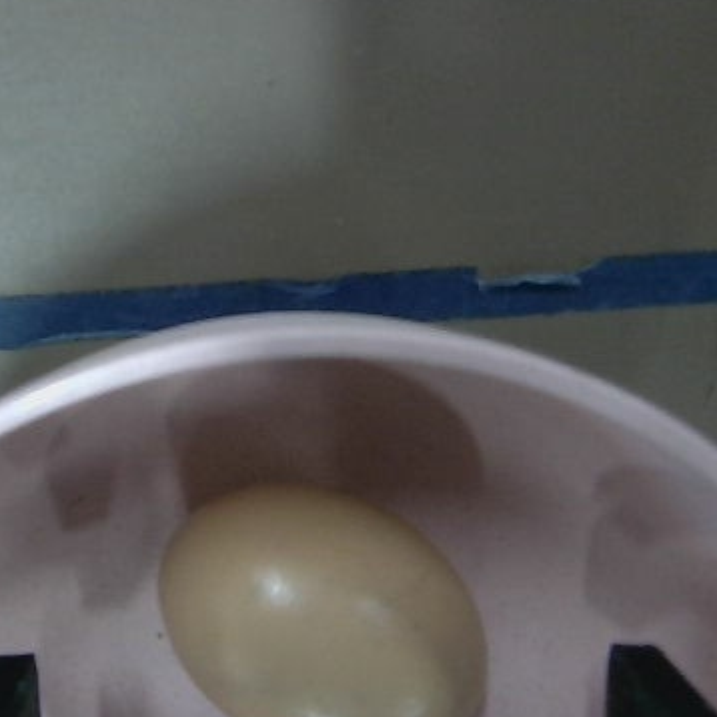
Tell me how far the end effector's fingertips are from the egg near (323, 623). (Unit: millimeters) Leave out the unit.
20
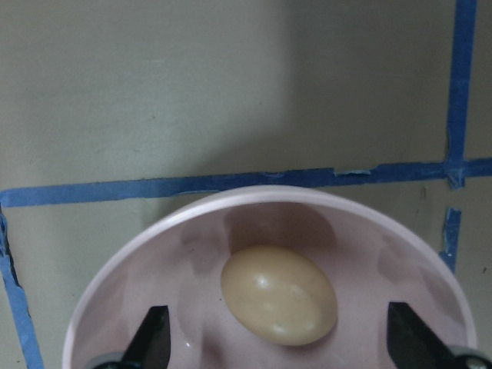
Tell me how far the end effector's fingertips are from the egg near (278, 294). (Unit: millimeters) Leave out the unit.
10
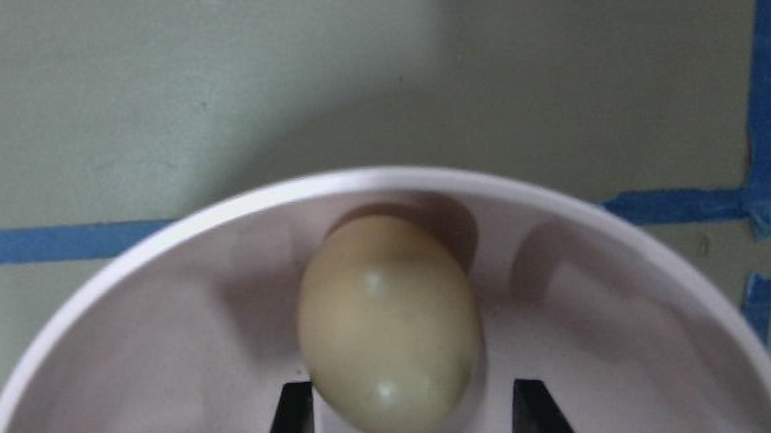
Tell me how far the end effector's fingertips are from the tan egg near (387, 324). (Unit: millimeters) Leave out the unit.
36
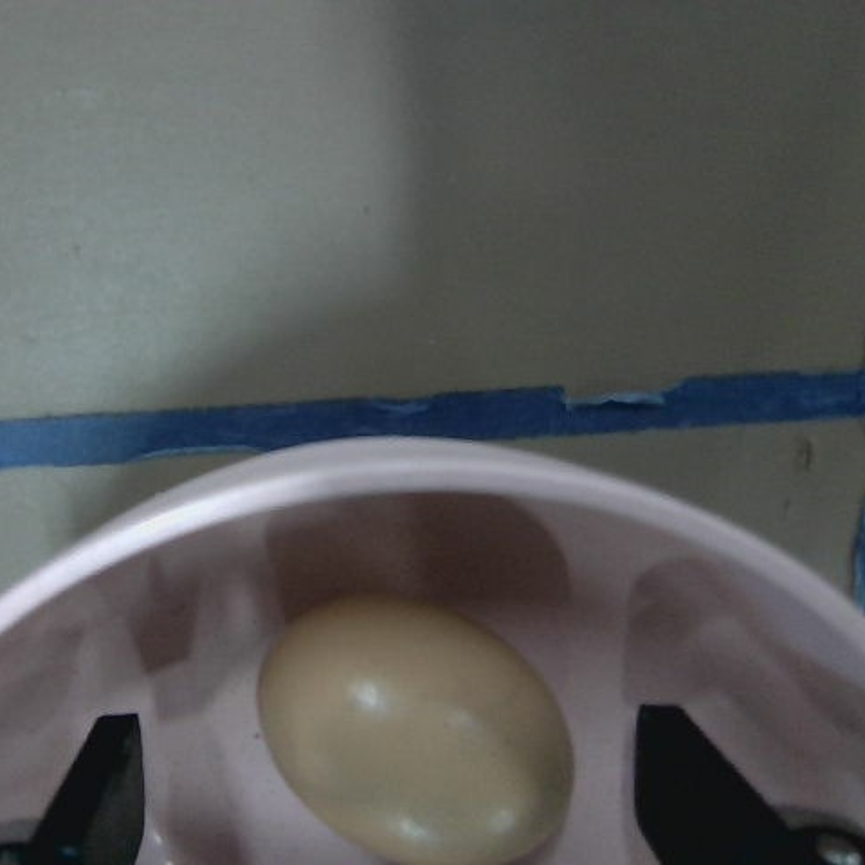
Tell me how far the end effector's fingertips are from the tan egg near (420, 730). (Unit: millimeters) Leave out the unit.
27
